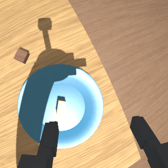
How much reach is still needed along the approach axis to get level with the cube at column 21, row 56?
a. 78 millimetres b. 113 millimetres c. 232 millimetres d. 162 millimetres
-> c
Shift needed to aim at the cube at column 21, row 56, excluding any forward motion?
a. 163 millimetres left; 32 millimetres up b. 163 millimetres left; 32 millimetres down c. 163 millimetres right; 32 millimetres down d. 163 millimetres right; 32 millimetres up
-> a
Give the horizontal offset in the image from the fingertips to the block at column 60, row 107.
a. 57 millimetres left b. 57 millimetres right
-> a
if the hand moves 90 millimetres straight ahead, does it still fall short of the block at column 60, row 107
a. No b. Yes
-> b
